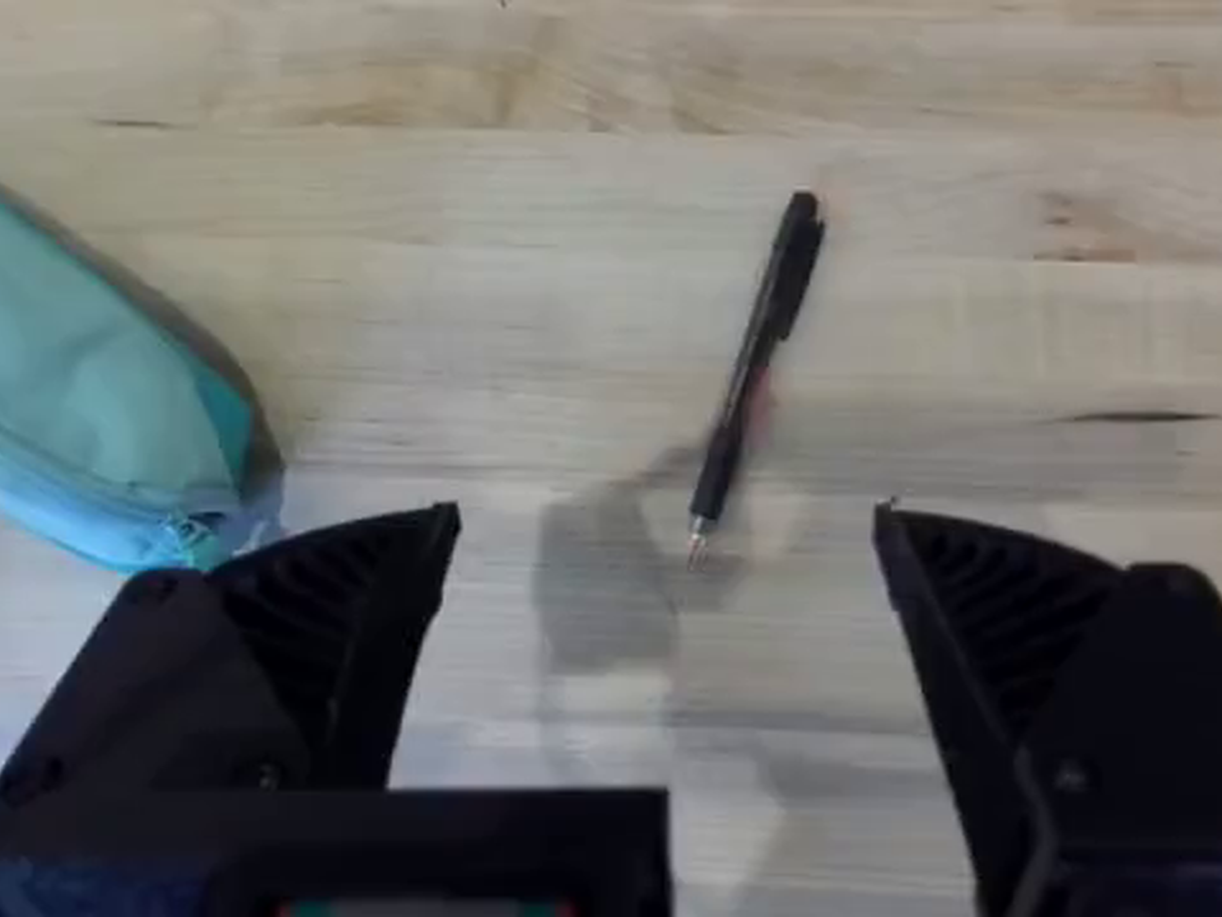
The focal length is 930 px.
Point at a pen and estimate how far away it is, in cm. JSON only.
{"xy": [754, 370], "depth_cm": 35.0}
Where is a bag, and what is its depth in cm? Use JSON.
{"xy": [36, 383], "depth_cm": 29.4}
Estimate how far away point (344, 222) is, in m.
0.366
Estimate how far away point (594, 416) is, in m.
0.359
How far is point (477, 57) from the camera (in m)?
0.367
